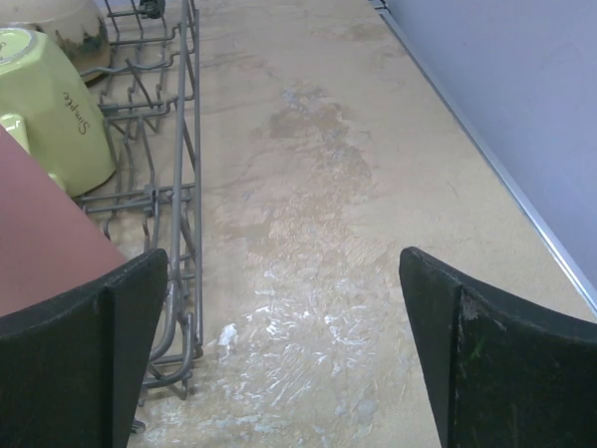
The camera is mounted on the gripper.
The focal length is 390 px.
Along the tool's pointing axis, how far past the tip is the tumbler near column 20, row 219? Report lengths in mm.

30 millimeters

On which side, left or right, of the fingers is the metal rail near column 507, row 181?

right

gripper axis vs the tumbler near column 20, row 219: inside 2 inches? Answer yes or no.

no

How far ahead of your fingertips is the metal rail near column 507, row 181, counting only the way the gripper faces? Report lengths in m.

0.161 meters

